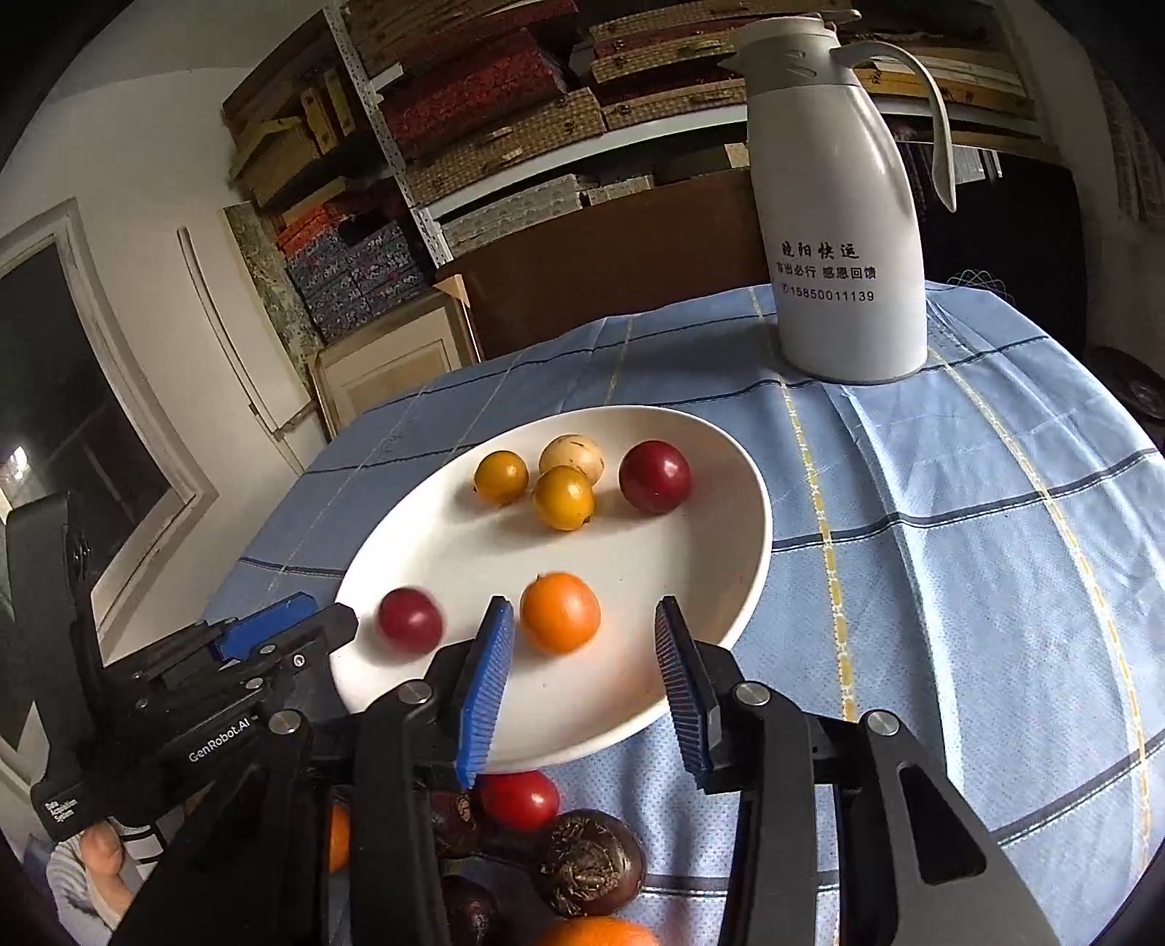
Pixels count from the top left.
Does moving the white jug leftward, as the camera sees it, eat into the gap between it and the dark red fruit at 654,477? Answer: yes
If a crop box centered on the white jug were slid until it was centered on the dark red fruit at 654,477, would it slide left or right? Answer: left
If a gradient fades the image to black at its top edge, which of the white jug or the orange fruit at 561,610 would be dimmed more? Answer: the white jug
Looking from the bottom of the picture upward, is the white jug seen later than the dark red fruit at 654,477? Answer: yes
